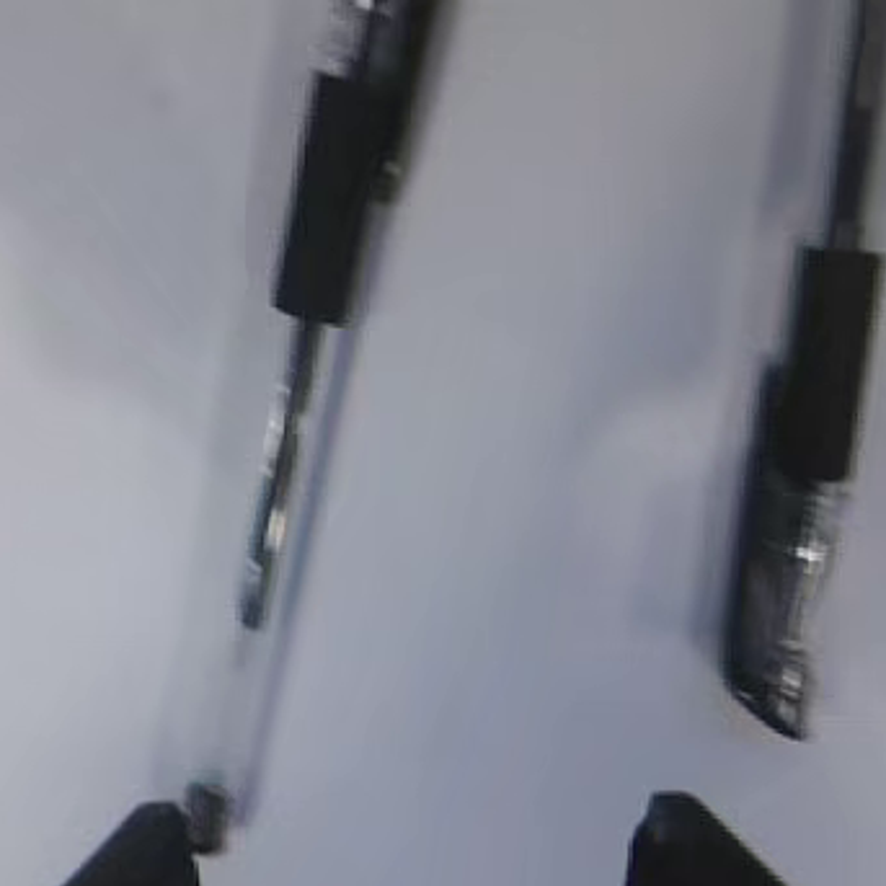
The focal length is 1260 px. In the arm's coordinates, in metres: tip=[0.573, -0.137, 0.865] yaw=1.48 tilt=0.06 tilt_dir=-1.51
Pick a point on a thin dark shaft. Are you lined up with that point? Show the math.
Thin dark shaft: at (856, 127)
Where the gripper would land: (421, 547)
Gap right in the picture ≈ 0.054 m
Gap up in the picture ≈ 0.057 m
Picture right, in the arm's axes = (cos(yaw), sin(yaw)) = (cos(1.48), sin(1.48)) = (0.091, 0.996)
Picture up, in the arm's axes = (-sin(yaw), cos(yaw)) = (-0.996, 0.091)
Move = gap right · picture right + gap up · picture up = 0.054 · (0.091, 0.996) + 0.057 · (-0.996, 0.091) = (-0.052, 0.059) m
Target = tip + move = (0.573, -0.137) + (-0.052, 0.059) = (0.521, -0.078) m
Length of the move = √((-0.052)² + 0.059²) = 0.079 m
Lined up (within 0.02 m)? 0.079 ≥ 0.02, so no
